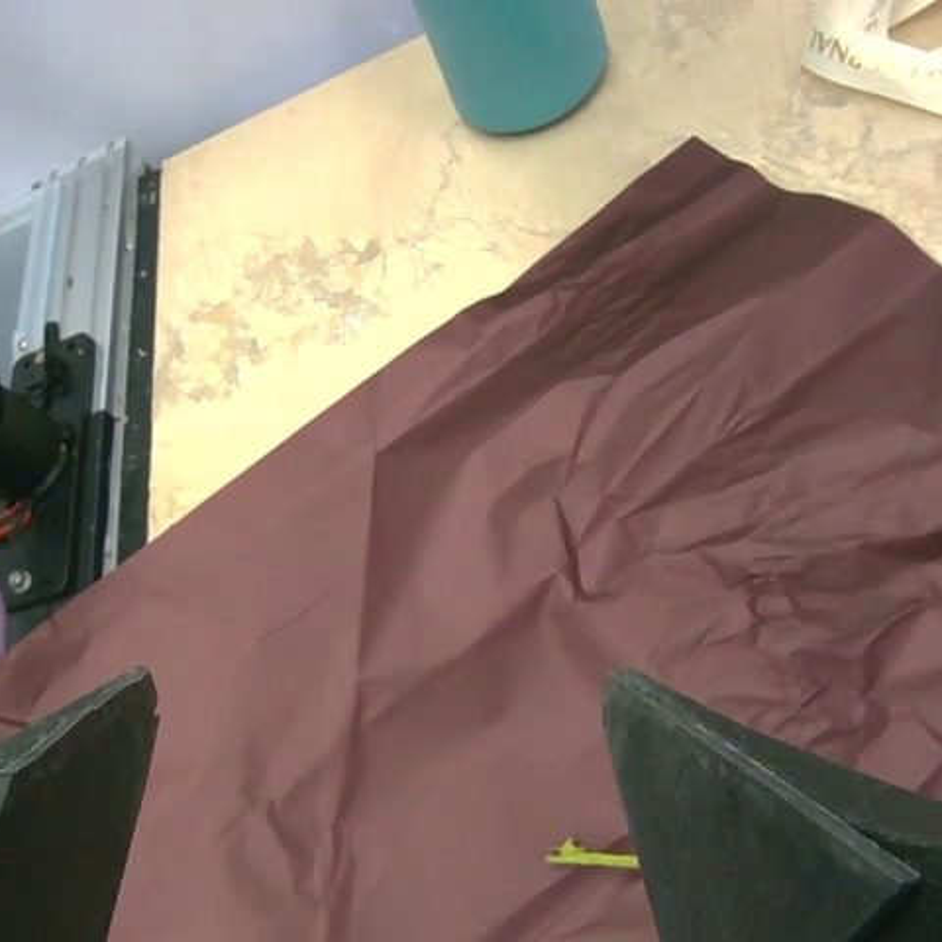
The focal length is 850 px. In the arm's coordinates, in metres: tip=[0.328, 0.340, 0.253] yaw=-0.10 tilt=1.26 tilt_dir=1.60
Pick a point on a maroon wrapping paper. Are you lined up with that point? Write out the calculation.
Maroon wrapping paper: at (766, 470)
Where the gripper would land if lowered vertically: (612, 829)
Offset right in the picture: about 0.087 m
Offset up in the picture: about 0.139 m
Picture right, in the arm's axes = (cos(yaw), sin(yaw)) = (cos(-0.10), sin(-0.10)) = (0.995, -0.100)
Picture up, in the arm's axes = (-sin(yaw), cos(yaw)) = (0.100, 0.995)
Move = offset right * picture right + offset up * picture up = 0.087 * (0.995, -0.100) + 0.139 * (0.100, 0.995) = (0.100, 0.130) m
Target = tip + move = (0.328, 0.340) + (0.100, 0.130) = (0.428, 0.470) m
Distance to move = sqrt(0.100^2 + 0.130^2) = 0.164 m
Lined up (within 0.02 m)? 0.164 >= 0.02, so no
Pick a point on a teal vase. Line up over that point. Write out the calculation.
Teal vase: at (519, 48)
Where the gripper would land if lowered vertically: (612, 829)
Offset right in the picture: about 0.014 m (measured parallel to the ground, though from here the point appears left of the landing spot)
Offset up in the picture: about 0.398 m
Picture right, in the arm's axes = (cos(yaw), sin(yaw)) = (cos(-0.10), sin(-0.10)) = (0.995, -0.100)
Picture up, in the arm's axes = (-sin(yaw), cos(yaw)) = (0.100, 0.995)
Move = offset right * picture right + offset up * picture up = 0.014 * (0.995, -0.100) + 0.398 * (0.100, 0.995) = (0.054, 0.395) m
Target = tip + move = (0.328, 0.340) + (0.054, 0.395) = (0.382, 0.735) m
Distance to move = sqrt(0.054^2 + 0.395^2) = 0.399 m
Lined up before moving (within 0.02 m)? 0.399 >= 0.02, so no
